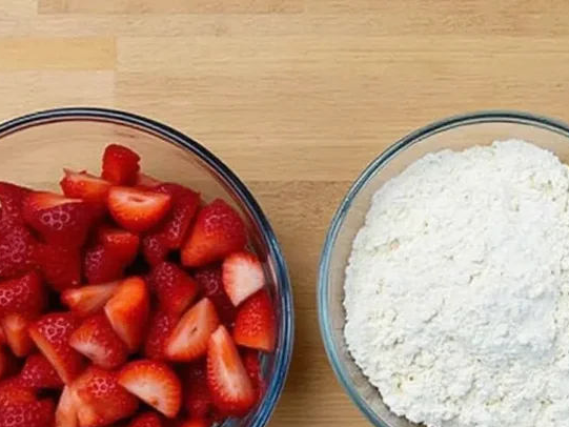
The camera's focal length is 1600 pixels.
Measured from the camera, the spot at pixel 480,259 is 30 inches away.
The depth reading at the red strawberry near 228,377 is 31 inches.
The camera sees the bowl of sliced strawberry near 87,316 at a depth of 30 inches.
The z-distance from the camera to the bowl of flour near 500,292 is 30 inches.
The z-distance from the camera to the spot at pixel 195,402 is 31 inches.
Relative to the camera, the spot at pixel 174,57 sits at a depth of 33 inches.
